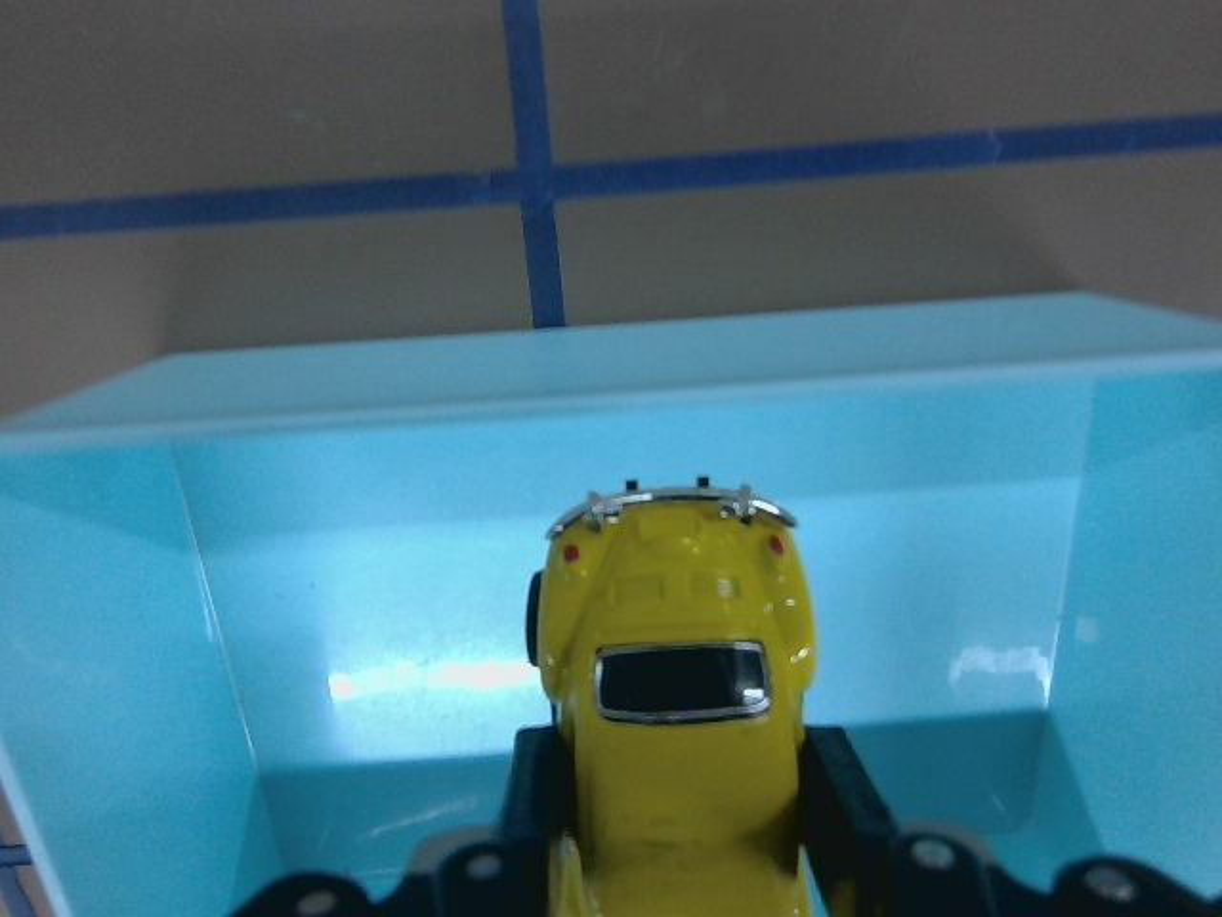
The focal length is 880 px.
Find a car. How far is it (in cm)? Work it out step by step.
Position in the image: (669, 602)
Edges: (548, 698), (802, 698)
Size in pixels = 802 - 548 = 254 px
Actual size ≈ 4.3 cm
Distance from the camera = focal length × actual size / size in pixels = 880 × 4.3 / 254 = 14.9 cm
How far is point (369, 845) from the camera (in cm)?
32.0
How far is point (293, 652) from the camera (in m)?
0.294
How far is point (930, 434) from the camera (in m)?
0.277
